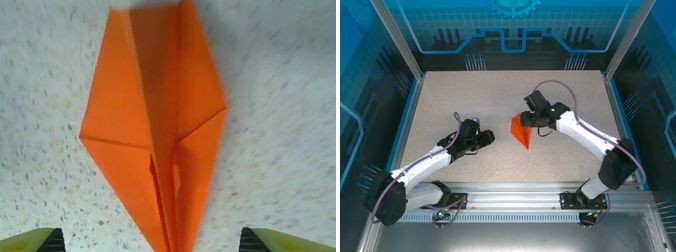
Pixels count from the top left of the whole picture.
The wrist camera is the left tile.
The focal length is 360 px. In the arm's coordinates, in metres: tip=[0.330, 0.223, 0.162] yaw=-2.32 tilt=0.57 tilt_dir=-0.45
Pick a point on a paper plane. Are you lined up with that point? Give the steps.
Paper plane: pixel (158, 139)
Going straight down, the gripper lands at: (193, 185)
Error right in the image ≈ -0.021 m
Error up in the image ≈ 0.030 m
Image right, in the arm's axes = (cos(yaw), sin(yaw)) = (cos(-2.32), sin(-2.32)) = (-0.681, -0.732)
Image up, in the arm's axes = (-sin(yaw), cos(yaw)) = (0.732, -0.681)
Move = error right × image right + error up × image up = -0.021 × (-0.681, -0.732) + 0.030 × (0.732, -0.681) = (0.036, -0.005) m
Goal = tip + move = (0.330, 0.223) + (0.036, -0.005) = (0.366, 0.218) m
Length of the move = √(0.036² + (-0.005)²) = 0.036 m
Lined up (within 0.02 m)? 0.036 ≥ 0.02, so no
